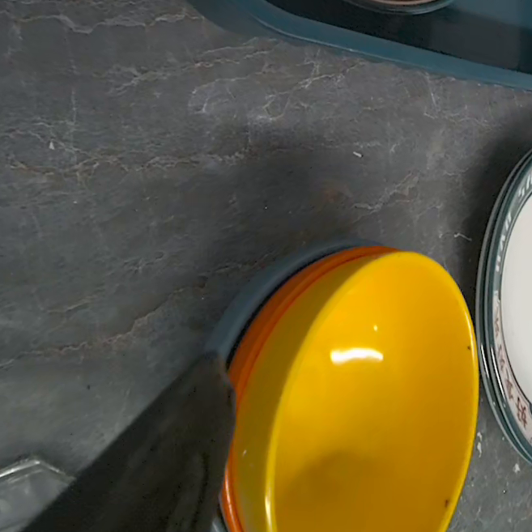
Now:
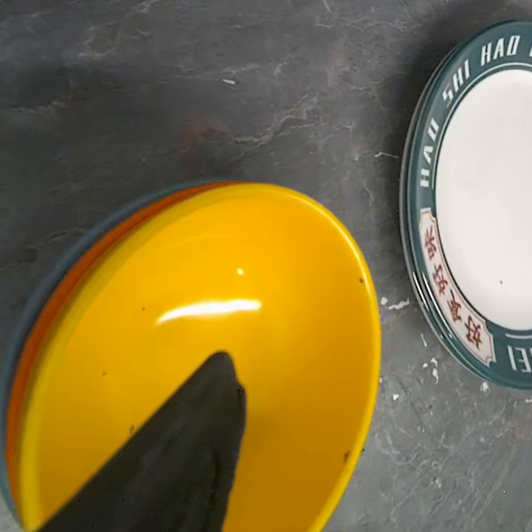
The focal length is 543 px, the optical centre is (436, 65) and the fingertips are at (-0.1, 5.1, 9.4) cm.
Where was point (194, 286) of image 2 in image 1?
[343, 331]
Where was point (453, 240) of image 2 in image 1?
[511, 323]
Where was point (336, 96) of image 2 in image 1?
[431, 178]
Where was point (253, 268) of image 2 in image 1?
[388, 324]
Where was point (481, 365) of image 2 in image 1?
[526, 444]
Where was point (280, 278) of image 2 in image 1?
[408, 336]
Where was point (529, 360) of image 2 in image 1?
out of view
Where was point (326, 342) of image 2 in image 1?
[432, 399]
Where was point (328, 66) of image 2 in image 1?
[428, 151]
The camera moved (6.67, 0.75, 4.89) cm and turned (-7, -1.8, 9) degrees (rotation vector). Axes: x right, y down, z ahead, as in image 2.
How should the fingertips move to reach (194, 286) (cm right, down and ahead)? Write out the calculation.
Same point in image 1: (343, 331)
Lens distortion: small
With the camera's turn undone = (343, 331) rotated by (7, 1.8, -9) degrees = (400, 262)
Shift in x = 400 - 194 = 206 px
Pixels from centre = 400 - 436 = -36 px
Depth = (focal length * move right - pixels from centre * move ahead) / shift = (543 * 6.67 - (-36) * 4.89) / 206 = (3621.81 - (-176.04)) / 206 = 3797.85 / 206 = 18.4 cm
Right of the camera ~ -8.2 cm
Down from the camera ~ 7.0 cm
Offset = (right, down, depth) - fingertips = (-8.2, 7.0, 18.4) - (-0.1, 5.1, 9.4) = (-8.1, 1.9, 9.0) cm
Between the fingers? no
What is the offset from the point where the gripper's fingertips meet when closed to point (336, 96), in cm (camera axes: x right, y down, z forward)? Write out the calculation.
Same point in image 1: (431, 178)
Lens distortion: small
With the camera's turn undone = (431, 178) rotated by (7, 1.8, -9) degrees = (460, 109)
Shift in x = 460 - 336 = 124 px
Pixels from centre = 460 - 436 = 24 px
Depth = (focal length * move right - pixels from centre * move ahead) / shift = (543 * 6.67 - 24 * 4.89) / 124 = (3621.81 - 117.36) / 124 = 3504.45 / 124 = 28.3 cm
Right of the camera = (x - centre x) * depth / focal length = (336 - 436) * 28.3 / 543 = -5.2 cm
Down from the camera = (y - centre y) * depth / focal length = (96 - 65) * 28.3 / 543 = 1.6 cm
Offset = (right, down, depth) - fingertips = (-5.2, 1.6, 28.3) - (-0.1, 5.1, 9.4) = (-5.1, -3.5, 18.9) cm
Between the fingers? no
